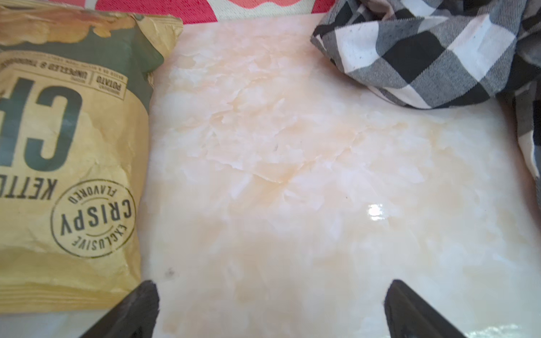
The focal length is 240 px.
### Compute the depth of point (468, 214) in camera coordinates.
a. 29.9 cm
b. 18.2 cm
b

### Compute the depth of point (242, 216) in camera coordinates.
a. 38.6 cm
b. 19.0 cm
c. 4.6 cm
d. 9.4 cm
b

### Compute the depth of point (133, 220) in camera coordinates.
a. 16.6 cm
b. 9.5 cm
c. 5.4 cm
a

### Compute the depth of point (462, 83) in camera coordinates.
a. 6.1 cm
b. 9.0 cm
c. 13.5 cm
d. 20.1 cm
d

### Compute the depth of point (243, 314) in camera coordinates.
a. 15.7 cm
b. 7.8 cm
a

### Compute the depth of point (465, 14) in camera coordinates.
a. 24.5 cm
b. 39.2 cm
a

